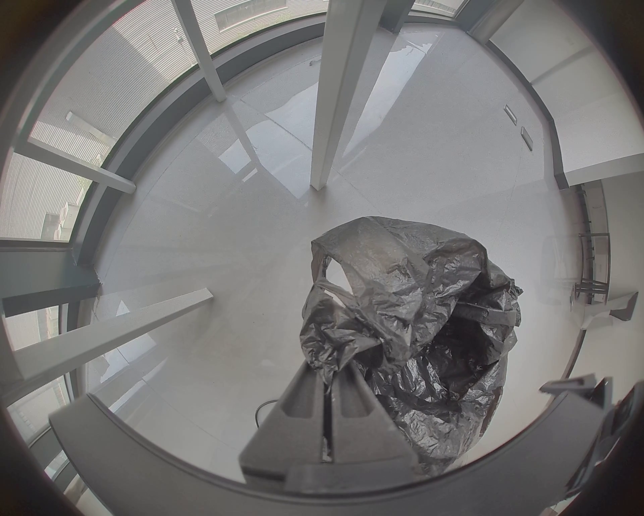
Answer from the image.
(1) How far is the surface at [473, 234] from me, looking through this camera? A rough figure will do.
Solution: around 40 cm
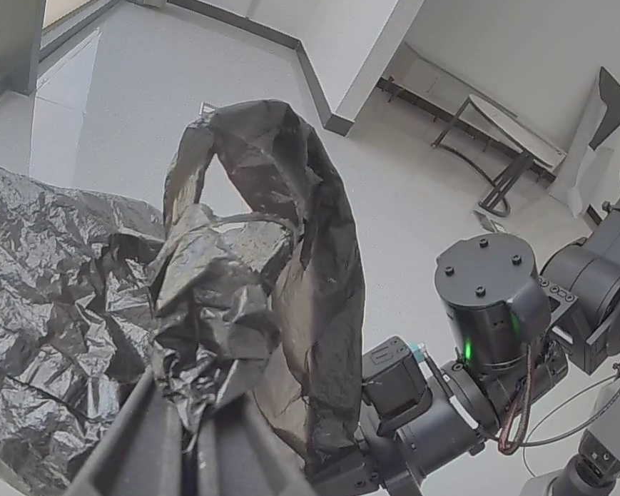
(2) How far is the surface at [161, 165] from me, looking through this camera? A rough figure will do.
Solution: around 107 cm
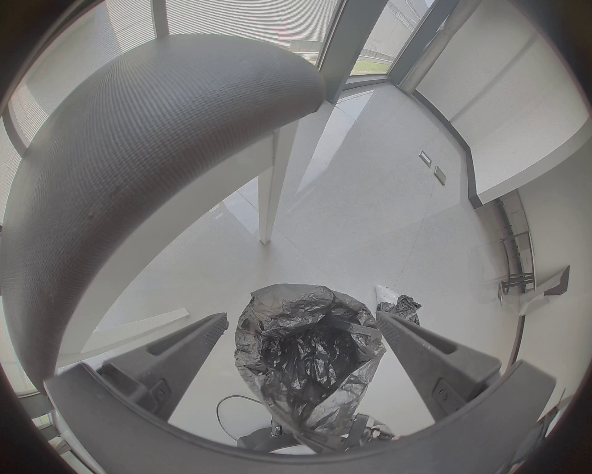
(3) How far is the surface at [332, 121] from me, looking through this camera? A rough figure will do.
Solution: around 72 cm
